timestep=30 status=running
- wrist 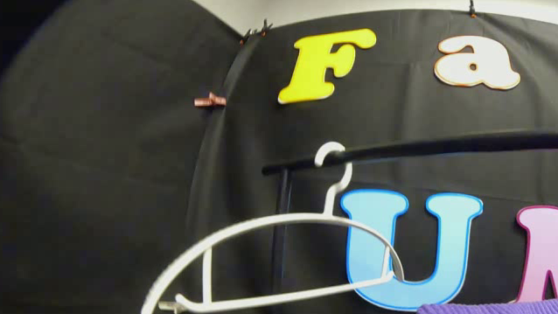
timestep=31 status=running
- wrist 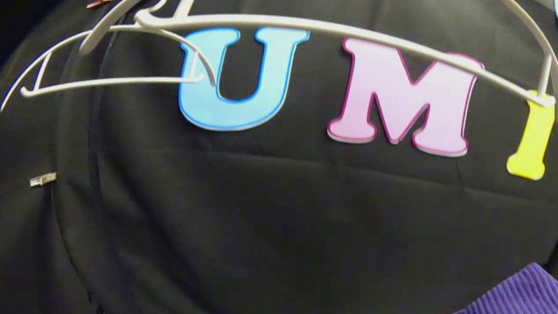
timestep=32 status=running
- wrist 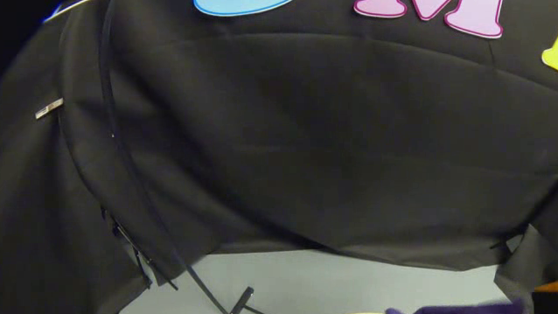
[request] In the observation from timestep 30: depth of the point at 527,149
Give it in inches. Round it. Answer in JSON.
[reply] {"answer_in": 6}
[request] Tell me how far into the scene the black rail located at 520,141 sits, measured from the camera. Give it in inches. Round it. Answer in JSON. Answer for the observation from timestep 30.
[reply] {"answer_in": 6}
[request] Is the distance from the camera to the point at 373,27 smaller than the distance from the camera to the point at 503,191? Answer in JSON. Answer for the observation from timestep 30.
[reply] {"answer": false}
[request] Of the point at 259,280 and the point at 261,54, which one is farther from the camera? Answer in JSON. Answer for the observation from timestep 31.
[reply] {"answer": "point at 259,280"}
